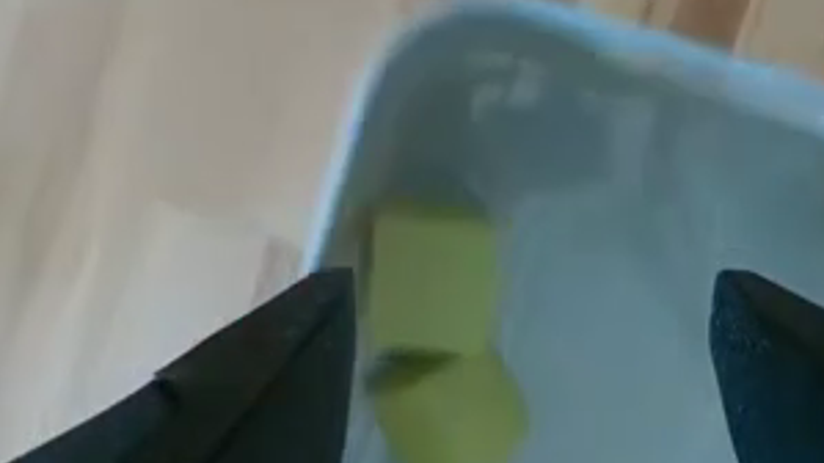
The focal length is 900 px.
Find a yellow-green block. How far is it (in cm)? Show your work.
Position in the image: (428, 265)
Edge pixels: (427, 351), (437, 211)
Size in pixels = sqrt((437 - 427)^2 + (351 - 211)^2) = 140 px
Real size: about 3.3 cm
Distance from the camera = focal length * real size / size in pixels = 900 * 3.3 / 140 = 21.2 cm
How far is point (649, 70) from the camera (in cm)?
22.9
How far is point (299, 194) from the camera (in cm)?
22.9
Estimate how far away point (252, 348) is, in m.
0.08
